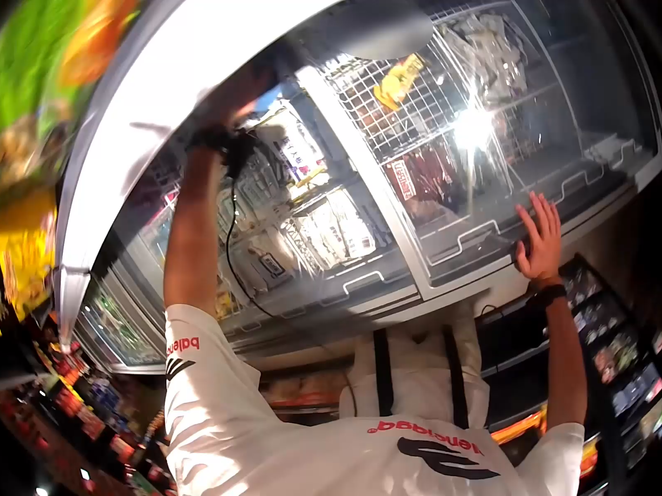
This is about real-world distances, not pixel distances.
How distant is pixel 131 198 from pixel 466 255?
1.185 meters

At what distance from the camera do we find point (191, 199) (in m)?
0.255

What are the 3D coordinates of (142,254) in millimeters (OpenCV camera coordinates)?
(-681, 26, 735)

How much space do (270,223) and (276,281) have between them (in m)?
0.210

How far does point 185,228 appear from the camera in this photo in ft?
0.820

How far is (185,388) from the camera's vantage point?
0.615ft

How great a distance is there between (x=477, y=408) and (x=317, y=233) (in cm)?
57.5

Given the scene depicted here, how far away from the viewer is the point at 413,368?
0.498 meters

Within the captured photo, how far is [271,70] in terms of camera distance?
0.310 metres

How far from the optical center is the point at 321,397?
1.526 meters

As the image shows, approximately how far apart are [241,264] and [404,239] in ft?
1.828

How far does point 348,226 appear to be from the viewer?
611mm

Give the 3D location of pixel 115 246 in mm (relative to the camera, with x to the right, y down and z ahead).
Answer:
(-748, -1, 648)

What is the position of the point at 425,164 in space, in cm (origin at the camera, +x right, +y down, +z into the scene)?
(24.8, -21.8, 60.9)

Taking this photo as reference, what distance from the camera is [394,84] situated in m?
0.546

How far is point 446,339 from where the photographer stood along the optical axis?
57.9 centimetres
